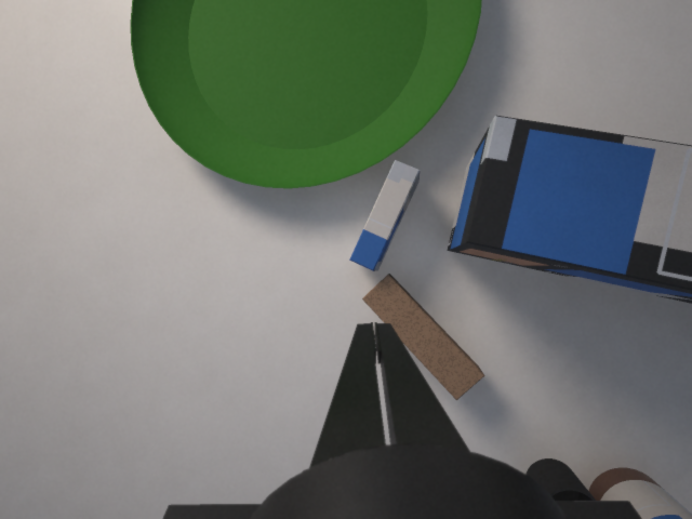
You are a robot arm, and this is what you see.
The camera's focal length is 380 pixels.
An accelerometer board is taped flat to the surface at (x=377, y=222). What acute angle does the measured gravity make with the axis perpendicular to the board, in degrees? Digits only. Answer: 0
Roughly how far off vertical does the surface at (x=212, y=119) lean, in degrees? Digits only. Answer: 65
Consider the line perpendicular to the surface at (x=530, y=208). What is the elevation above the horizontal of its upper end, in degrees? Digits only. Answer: 90
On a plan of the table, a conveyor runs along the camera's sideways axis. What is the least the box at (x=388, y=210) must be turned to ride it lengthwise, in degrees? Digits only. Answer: 65
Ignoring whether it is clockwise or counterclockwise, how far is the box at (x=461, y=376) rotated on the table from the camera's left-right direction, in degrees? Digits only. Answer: 46
